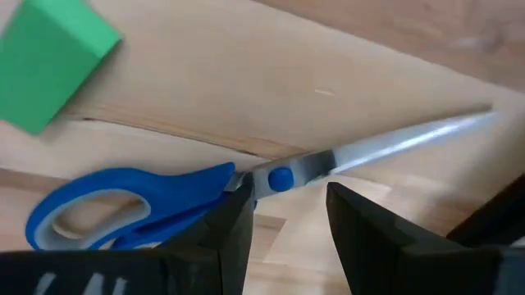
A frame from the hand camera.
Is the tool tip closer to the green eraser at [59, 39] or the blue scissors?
blue scissors
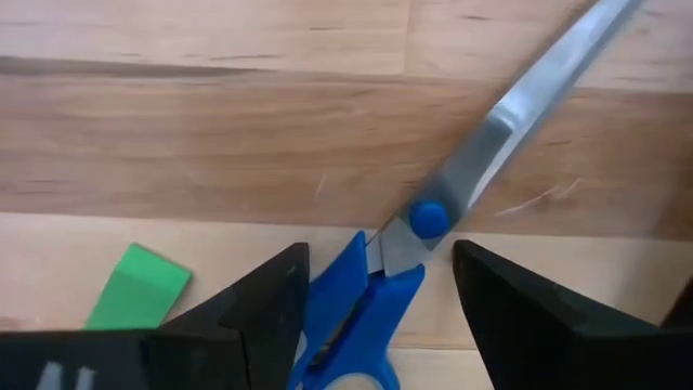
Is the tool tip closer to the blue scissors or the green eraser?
blue scissors
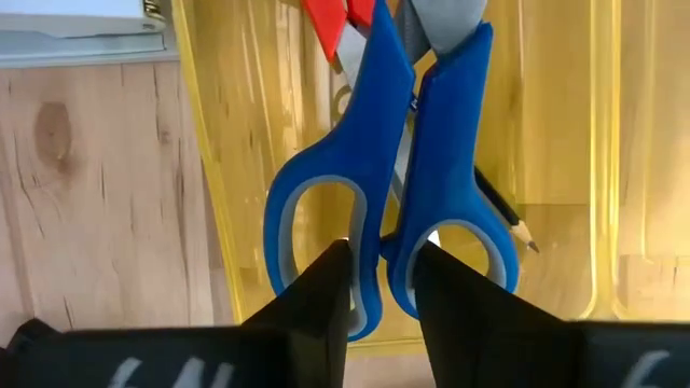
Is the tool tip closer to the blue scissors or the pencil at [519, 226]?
blue scissors
